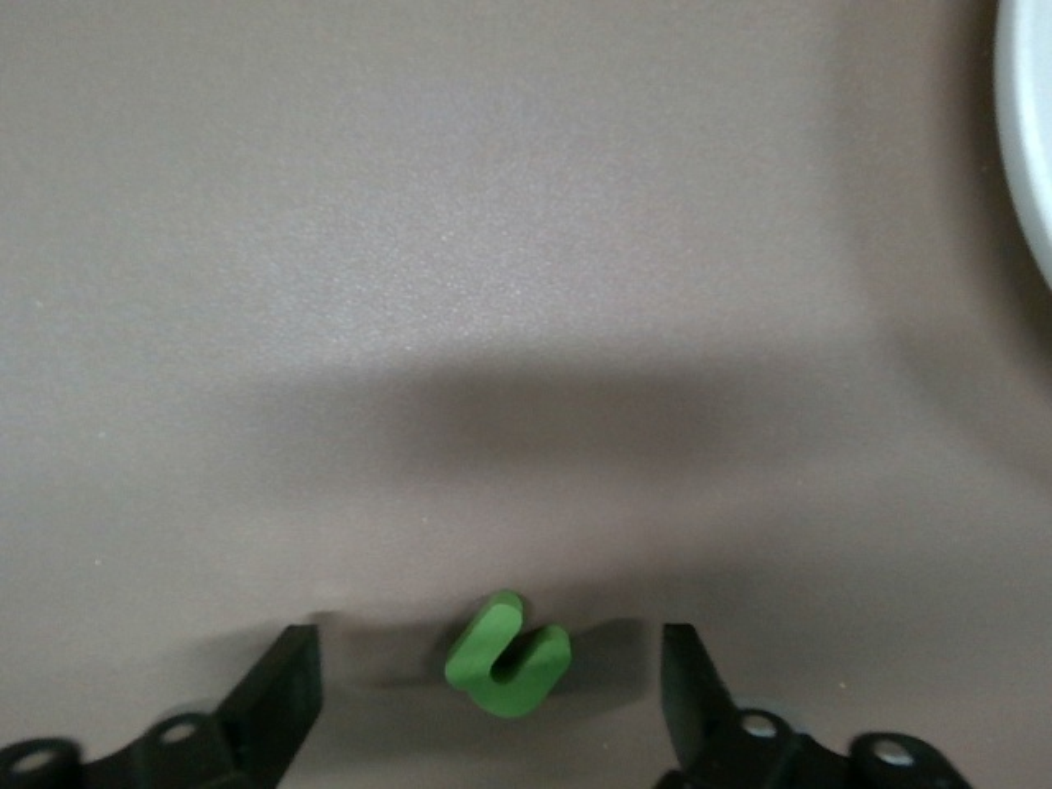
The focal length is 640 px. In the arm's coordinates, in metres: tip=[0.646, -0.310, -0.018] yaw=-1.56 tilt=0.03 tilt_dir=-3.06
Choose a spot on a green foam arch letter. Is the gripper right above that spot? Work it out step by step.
Green foam arch letter: pixel (510, 691)
Going straight down, the gripper lands at: (491, 642)
Error right in the image ≈ 0.005 m
Error up in the image ≈ -0.003 m
Image right, in the arm's axes = (cos(yaw), sin(yaw)) = (cos(-1.56), sin(-1.56)) = (0.011, -1.000)
Image up, in the arm's axes = (-sin(yaw), cos(yaw)) = (1.000, 0.011)
Move = error right × image right + error up × image up = 0.005 × (0.011, -1.000) + (-0.003) × (1.000, 0.011) = (-0.003, -0.005) m
New position = tip + move = (0.646, -0.310) + (-0.003, -0.005) = (0.643, -0.315) m
Distance to move = √((-0.003)² + (-0.005)²) = 0.006 m
Lined up (within 0.02 m)? 0.006 < 0.02, so yes
